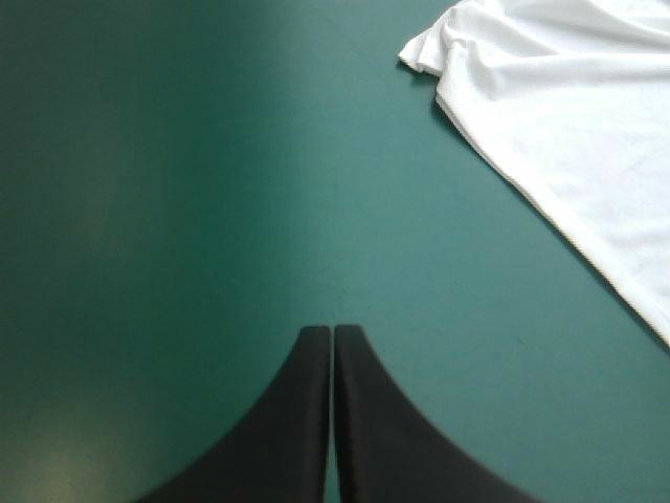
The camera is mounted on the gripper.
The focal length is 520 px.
From where the camera is, is pixel <214, 451> the more distant one compared to pixel <380, 70>?
Options: No | Yes
Answer: No
distance camera pixel <576, 434>
Options: 222 millimetres | 139 millimetres | 355 millimetres
Answer: 355 millimetres
What's the range from the camera to pixel <576, 456>?
Options: 623 millimetres | 109 millimetres | 349 millimetres | 195 millimetres
Answer: 349 millimetres
